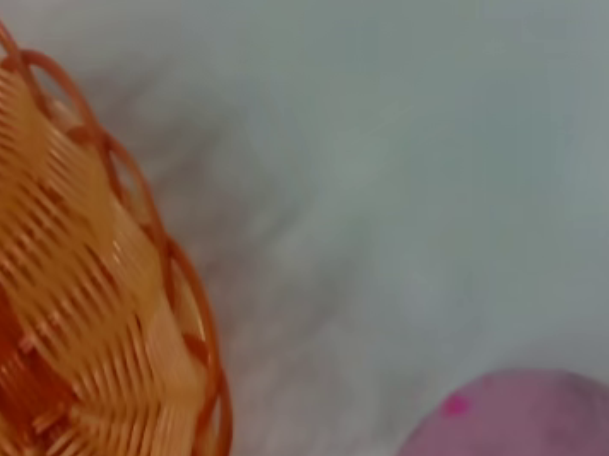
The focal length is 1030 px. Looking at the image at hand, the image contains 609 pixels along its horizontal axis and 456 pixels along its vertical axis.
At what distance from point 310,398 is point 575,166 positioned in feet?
0.30

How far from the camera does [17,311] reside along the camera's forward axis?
0.931 ft

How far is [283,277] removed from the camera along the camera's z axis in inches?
10.91

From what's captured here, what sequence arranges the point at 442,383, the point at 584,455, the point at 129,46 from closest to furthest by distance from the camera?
the point at 584,455
the point at 442,383
the point at 129,46

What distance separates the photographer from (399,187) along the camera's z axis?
0.913ft

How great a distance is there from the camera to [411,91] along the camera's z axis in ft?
0.94

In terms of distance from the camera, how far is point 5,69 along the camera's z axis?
0.28 m

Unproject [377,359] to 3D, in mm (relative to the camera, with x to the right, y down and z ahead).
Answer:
(19, 34, 266)

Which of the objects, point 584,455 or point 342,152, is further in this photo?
point 342,152

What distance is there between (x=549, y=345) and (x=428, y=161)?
0.192ft

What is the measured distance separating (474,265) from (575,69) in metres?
0.06

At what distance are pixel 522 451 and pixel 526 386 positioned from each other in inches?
0.60

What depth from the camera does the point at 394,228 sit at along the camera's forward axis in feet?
0.90

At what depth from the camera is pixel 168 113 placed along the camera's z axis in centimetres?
29.7

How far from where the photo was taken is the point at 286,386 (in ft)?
0.88

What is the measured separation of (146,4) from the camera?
30.9 cm

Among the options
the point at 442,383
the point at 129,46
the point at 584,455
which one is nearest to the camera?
the point at 584,455

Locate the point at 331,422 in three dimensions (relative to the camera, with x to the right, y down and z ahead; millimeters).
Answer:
(7, 49, 264)

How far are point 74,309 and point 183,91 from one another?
6.9cm

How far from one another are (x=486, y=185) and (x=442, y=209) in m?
0.01

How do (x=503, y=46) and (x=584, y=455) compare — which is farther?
(x=503, y=46)

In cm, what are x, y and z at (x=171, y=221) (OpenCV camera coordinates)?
(-3.6, -0.2, 28.8)
